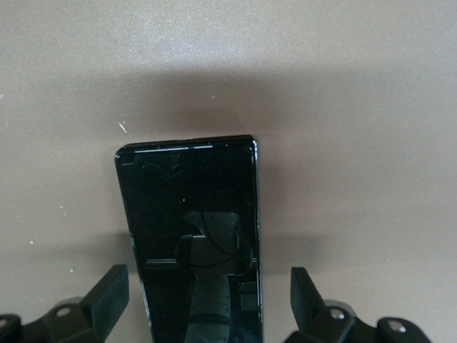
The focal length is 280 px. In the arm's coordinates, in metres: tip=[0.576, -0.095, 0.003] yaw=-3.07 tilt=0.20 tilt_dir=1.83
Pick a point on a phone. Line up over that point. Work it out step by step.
Phone: at (189, 191)
Spot straight below the gripper: (212, 273)
Offset right in the picture ≈ -0.009 m
Offset up in the picture ≈ 0.057 m
Picture right, in the arm's axes = (cos(yaw), sin(yaw)) = (cos(-3.07), sin(-3.07)) = (-0.997, -0.072)
Picture up, in the arm's axes = (-sin(yaw), cos(yaw)) = (0.072, -0.997)
Move = offset right * picture right + offset up * picture up = -0.009 * (-0.997, -0.072) + 0.057 * (0.072, -0.997) = (0.013, -0.056) m
Target = tip + move = (0.576, -0.095) + (0.013, -0.056) = (0.589, -0.151) m
Distance to move = sqrt(0.013^2 + (-0.056)^2) = 0.057 m
Lined up to begin with (within 0.02 m)? 0.057 >= 0.02, so no
